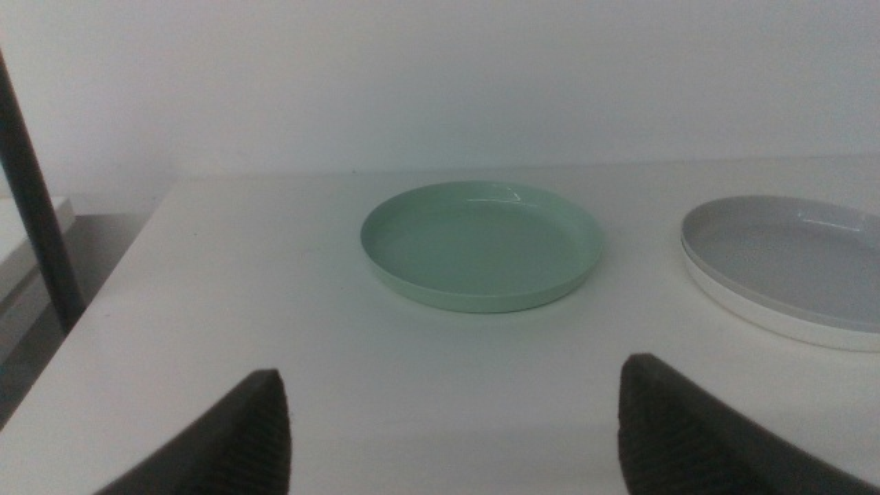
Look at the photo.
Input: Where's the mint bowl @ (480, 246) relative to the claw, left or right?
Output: Right
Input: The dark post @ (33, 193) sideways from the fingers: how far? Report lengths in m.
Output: Left by 0.27 m
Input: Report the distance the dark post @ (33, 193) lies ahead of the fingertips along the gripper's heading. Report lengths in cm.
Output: 29 cm
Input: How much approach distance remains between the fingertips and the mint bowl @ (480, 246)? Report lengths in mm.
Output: 354 mm
